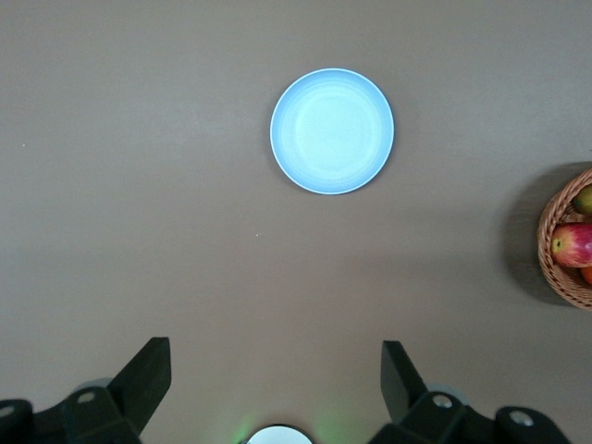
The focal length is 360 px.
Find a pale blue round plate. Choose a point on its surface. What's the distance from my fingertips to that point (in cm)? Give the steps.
Where the fingertips would meet: at (276, 361), depth ≈ 16.4 cm
Pale blue round plate: at (331, 130), depth ≈ 59.7 cm
Ahead = object depth - fingertip depth = 59.7 - 16.4 = 43.3 cm
Right of the fingertips ≈ 6.5 cm
Down from the fingertips ≈ -22.1 cm
Total distance = √(ahead² + right² + down²) = √(43.3² + 6.5² + (-22.1)²) = 49.0 cm
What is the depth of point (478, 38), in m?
0.56
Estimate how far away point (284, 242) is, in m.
0.65
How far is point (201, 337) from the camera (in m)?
0.69
